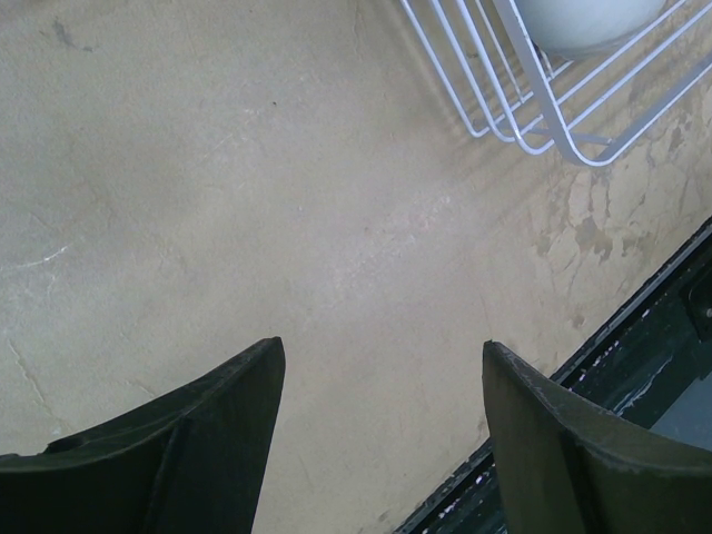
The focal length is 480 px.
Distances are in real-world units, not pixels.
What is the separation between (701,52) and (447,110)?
26.5 cm

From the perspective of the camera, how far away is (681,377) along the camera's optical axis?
44.7 centimetres

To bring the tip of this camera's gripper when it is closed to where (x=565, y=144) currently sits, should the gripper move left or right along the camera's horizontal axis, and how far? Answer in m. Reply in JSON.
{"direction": "right", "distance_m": 0.089}

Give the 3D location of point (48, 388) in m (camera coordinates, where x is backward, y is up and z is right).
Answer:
(-0.262, -0.063, -0.157)

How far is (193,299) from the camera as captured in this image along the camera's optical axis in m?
0.279

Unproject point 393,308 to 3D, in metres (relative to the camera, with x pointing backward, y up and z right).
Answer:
(-0.325, -0.028, 0.026)

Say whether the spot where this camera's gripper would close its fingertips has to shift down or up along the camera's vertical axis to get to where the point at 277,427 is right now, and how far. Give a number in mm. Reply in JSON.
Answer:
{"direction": "down", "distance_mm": 77}

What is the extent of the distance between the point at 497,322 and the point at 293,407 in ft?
0.536

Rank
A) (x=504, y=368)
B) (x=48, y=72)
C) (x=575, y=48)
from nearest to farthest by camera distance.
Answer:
(x=504, y=368)
(x=48, y=72)
(x=575, y=48)

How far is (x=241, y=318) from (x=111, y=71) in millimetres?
143

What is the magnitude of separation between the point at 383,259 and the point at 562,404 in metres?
0.230

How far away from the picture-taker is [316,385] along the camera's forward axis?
0.316 meters

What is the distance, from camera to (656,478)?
0.146ft

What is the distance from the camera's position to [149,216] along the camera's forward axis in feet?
0.864

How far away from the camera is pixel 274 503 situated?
0.321m

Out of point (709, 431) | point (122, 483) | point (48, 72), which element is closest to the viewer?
point (122, 483)

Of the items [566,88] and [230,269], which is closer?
[230,269]

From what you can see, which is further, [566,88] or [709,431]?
[709,431]

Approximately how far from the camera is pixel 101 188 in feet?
0.831

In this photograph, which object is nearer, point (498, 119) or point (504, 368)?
point (504, 368)

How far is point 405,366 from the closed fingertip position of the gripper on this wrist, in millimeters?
196

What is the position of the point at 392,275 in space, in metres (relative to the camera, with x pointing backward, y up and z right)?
(-0.320, -0.006, 0.025)

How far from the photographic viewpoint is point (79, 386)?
26.7 cm

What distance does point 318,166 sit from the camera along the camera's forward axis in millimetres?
289

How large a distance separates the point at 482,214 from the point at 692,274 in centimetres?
25.0

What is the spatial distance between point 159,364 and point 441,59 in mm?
250

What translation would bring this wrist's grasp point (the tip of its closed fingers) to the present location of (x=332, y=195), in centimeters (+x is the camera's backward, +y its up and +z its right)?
(-14.8, 6.9, -2.2)
